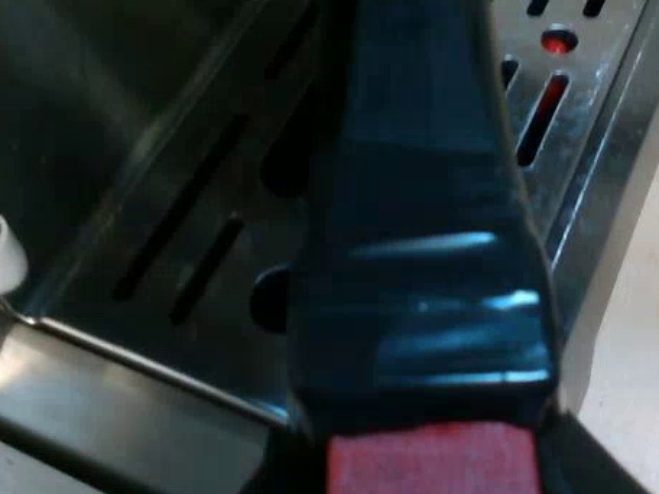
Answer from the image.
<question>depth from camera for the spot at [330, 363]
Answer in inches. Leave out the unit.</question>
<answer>3.1</answer>
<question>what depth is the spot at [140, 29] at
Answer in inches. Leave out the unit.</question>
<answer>9.1</answer>
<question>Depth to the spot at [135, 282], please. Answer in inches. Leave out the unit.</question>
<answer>8.9</answer>
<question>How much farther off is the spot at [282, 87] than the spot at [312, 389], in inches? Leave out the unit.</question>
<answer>7.0</answer>
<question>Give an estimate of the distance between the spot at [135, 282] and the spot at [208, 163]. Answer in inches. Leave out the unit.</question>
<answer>1.6</answer>
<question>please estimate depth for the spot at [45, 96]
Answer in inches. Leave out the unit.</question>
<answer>8.1</answer>
